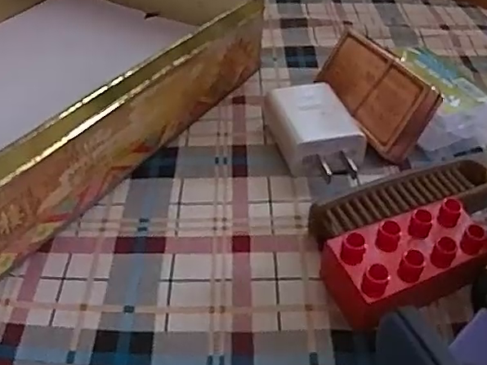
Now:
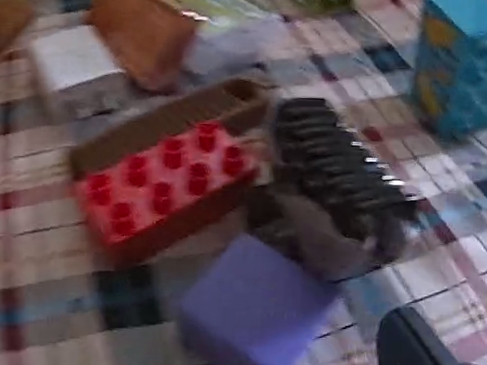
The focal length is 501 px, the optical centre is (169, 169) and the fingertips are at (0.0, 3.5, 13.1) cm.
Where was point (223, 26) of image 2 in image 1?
[454, 106]
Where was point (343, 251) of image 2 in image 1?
out of view
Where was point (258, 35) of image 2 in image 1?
[479, 121]
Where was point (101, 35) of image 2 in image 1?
[338, 96]
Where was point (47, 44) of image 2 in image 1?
[287, 95]
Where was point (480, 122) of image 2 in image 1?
out of view
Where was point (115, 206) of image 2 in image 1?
[372, 267]
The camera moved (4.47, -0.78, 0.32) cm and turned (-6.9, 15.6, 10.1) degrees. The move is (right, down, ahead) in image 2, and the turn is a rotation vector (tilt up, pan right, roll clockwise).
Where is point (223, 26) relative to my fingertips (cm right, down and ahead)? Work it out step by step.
Match in image 1: (454, 106)
Lens distortion: too large to triangulate
Depth by eye ≈ 23.9 cm
Right of the camera ≈ 2.7 cm
Down from the camera ≈ -7.1 cm
From the fingertips = (right, down, depth) - fingertips = (2.7, -7.1, 23.9) - (0.0, 3.5, 13.1) = (2.7, -10.6, 10.8) cm
Between the fingers? no
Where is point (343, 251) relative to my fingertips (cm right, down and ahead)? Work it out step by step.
Match in image 1: out of view, so can't triangulate
Depth by eye ≈ 13.8 cm
Right of the camera ≈ 5.1 cm
Down from the camera ≈ 2.4 cm
From the fingertips = (right, down, depth) - fingertips = (5.1, 2.4, 13.8) - (0.0, 3.5, 13.1) = (5.1, -1.1, 0.7) cm
Between the fingers? no
